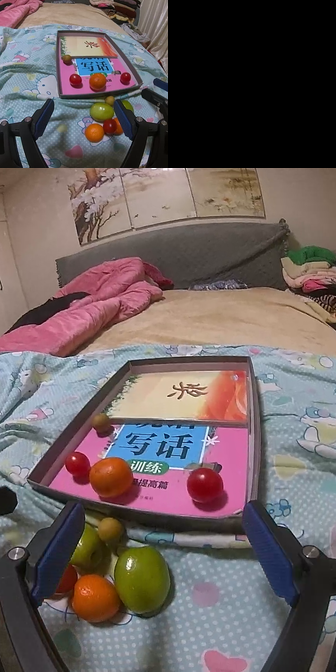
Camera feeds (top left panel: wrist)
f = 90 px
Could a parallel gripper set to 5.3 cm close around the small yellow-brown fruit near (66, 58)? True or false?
True
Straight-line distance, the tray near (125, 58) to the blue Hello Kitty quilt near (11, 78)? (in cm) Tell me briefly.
Best guess: 36.2 cm.
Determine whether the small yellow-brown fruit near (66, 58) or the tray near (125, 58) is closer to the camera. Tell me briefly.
Looks like the small yellow-brown fruit.
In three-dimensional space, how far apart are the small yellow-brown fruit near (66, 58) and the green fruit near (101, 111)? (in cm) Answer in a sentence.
My estimate is 16.4 cm.
